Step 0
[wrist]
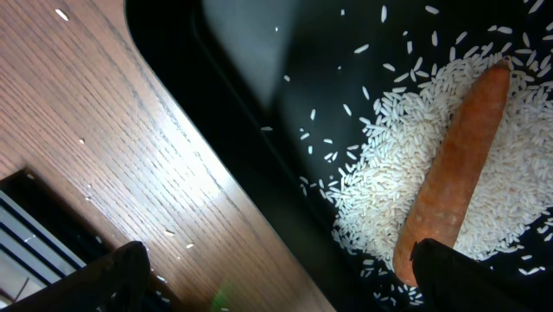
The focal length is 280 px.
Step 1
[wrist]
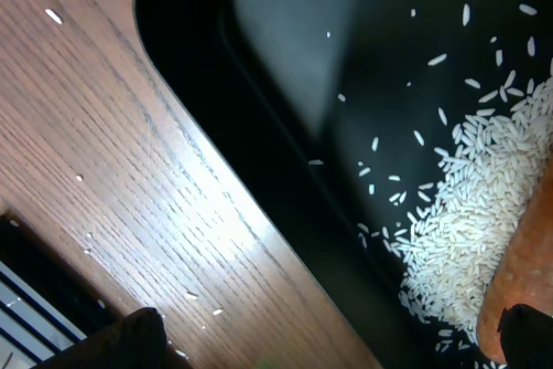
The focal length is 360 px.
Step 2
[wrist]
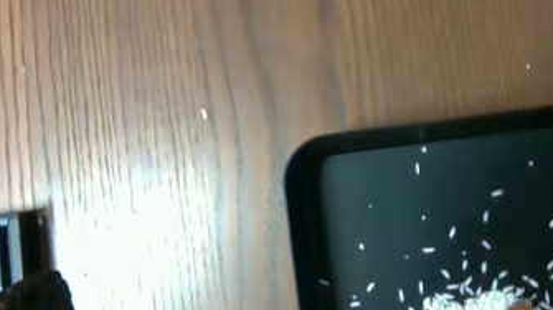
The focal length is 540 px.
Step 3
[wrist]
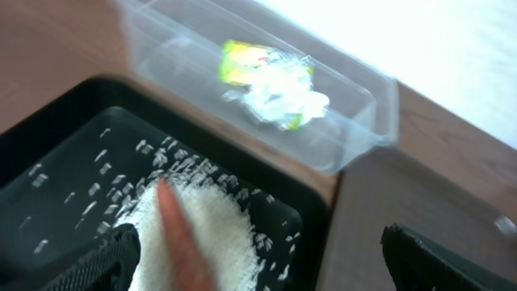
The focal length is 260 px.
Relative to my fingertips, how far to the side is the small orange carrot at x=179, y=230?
6.7 cm to the left
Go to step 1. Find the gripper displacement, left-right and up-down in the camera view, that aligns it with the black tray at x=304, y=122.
1.0 cm to the left, 3.4 cm up
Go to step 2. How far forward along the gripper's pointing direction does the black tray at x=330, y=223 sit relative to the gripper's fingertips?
Approx. 18.9 cm
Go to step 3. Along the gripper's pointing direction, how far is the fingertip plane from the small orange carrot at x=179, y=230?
Approx. 9.4 cm
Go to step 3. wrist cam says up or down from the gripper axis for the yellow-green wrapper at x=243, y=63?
Up
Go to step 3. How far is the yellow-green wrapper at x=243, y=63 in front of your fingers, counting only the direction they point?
Approx. 19.5 cm
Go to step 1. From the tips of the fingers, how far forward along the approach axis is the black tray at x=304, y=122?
Approx. 8.3 cm
